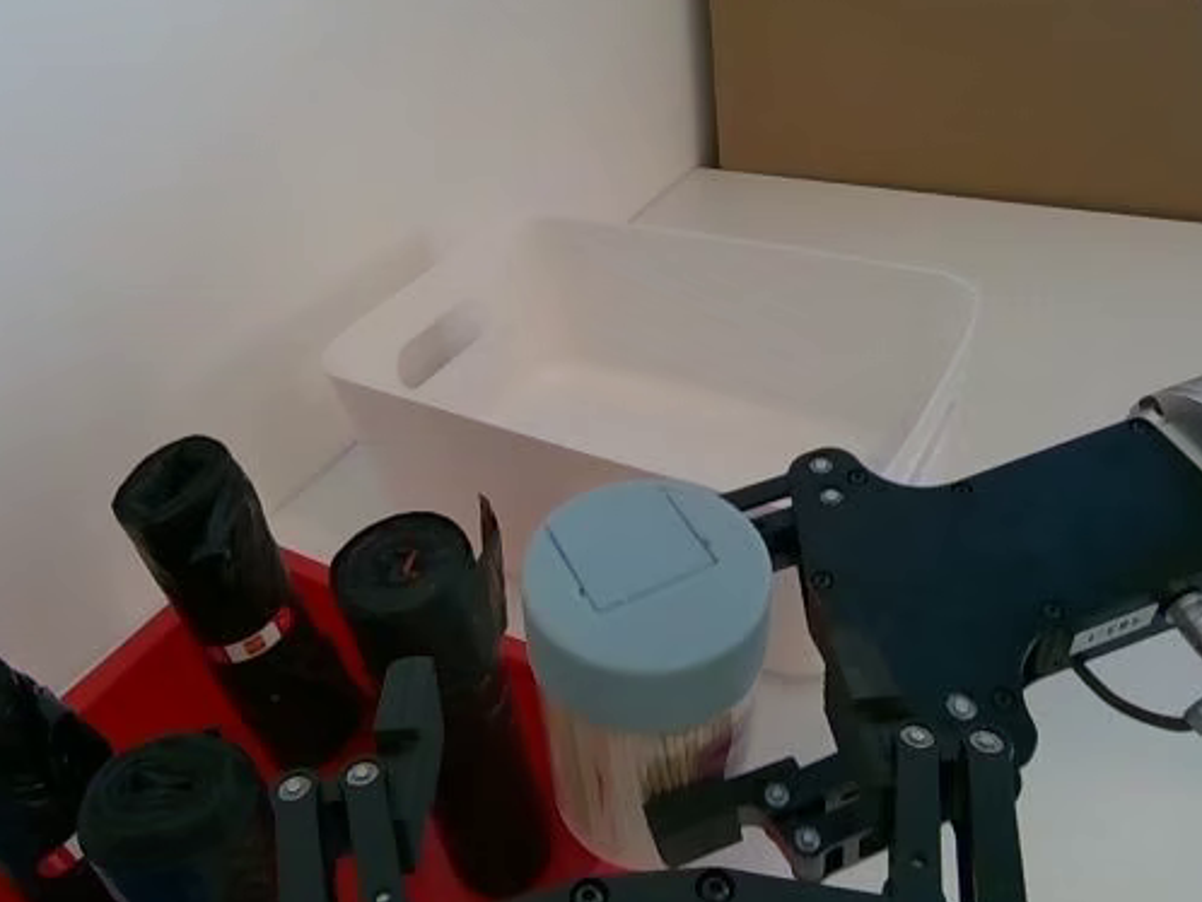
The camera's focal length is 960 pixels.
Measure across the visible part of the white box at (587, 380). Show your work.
True size ≈ 31.9 cm
Edge pixels: (359, 432), (976, 294)
Apparent size = √((976 - 359)² + (432 - 294)²) = 632 px
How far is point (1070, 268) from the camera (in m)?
0.688
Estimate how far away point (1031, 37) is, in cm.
72.0
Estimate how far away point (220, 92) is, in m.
0.493
